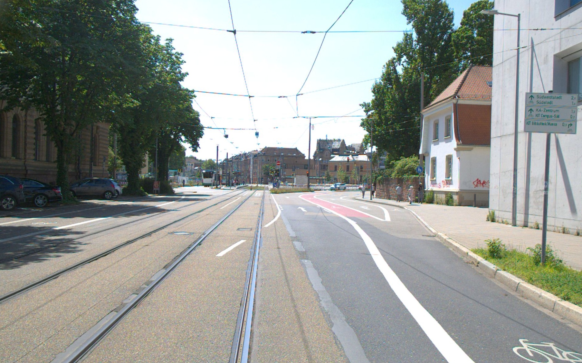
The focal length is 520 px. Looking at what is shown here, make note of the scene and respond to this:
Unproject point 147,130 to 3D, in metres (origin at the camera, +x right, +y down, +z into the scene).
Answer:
(-13.26, -4.55, 48.46)

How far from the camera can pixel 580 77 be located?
18.8 metres

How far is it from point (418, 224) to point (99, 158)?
3884cm

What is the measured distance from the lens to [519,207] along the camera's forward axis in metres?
21.9

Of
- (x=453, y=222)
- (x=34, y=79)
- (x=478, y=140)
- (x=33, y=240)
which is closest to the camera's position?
(x=33, y=240)

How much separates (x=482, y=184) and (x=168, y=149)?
3553 centimetres

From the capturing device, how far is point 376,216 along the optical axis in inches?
1065

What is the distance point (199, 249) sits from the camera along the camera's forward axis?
11.3 meters

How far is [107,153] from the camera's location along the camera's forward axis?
55521 mm

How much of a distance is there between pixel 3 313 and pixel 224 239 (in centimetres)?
767

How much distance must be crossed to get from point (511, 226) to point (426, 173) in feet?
86.3

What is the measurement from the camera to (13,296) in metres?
6.51

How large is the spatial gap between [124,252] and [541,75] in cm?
1743

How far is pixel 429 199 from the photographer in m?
45.3

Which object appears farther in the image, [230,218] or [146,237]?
[230,218]

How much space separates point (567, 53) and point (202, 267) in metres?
16.5

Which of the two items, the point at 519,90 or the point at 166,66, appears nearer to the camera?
the point at 519,90

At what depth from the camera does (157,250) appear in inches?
432

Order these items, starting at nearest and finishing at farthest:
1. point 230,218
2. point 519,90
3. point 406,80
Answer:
1. point 230,218
2. point 519,90
3. point 406,80

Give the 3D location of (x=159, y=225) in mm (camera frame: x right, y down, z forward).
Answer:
(-4233, 1341, 16798)

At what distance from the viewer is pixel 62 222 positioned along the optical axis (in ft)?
57.5

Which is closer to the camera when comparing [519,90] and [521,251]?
[521,251]

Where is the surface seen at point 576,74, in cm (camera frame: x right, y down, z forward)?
(1060, -379, 1917)
